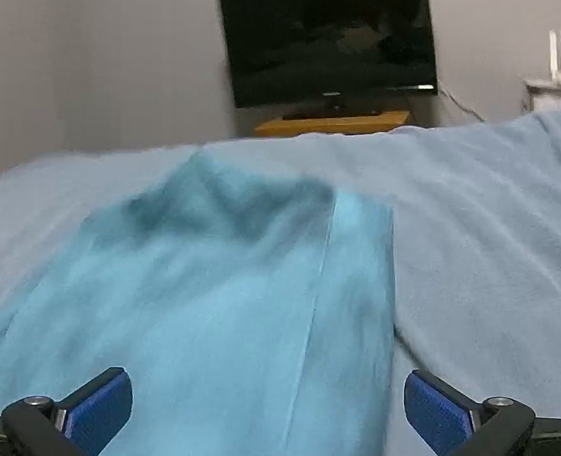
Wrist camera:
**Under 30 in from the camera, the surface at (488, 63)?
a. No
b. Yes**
a

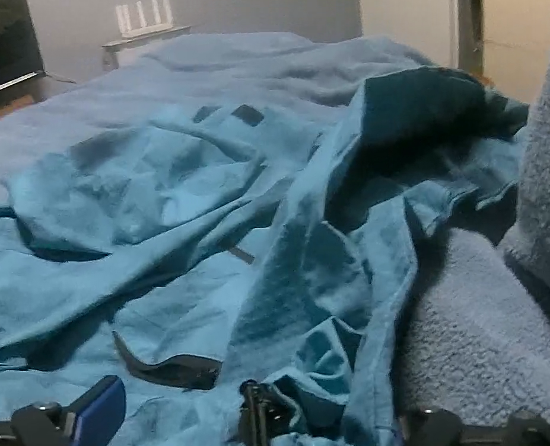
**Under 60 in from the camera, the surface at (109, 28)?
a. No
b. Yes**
a

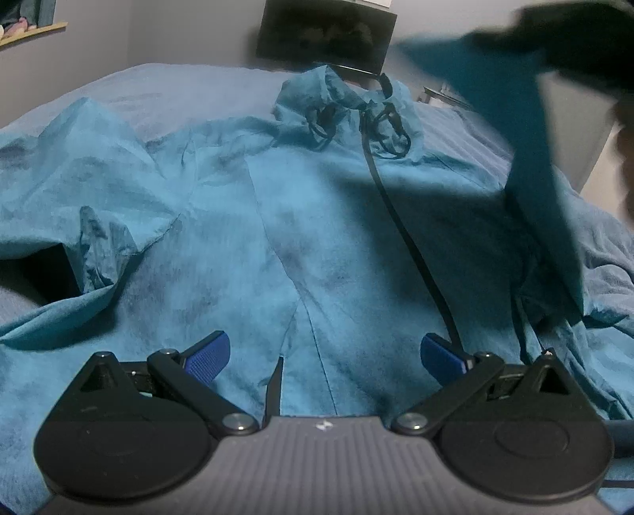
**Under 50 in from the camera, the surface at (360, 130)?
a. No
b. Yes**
b

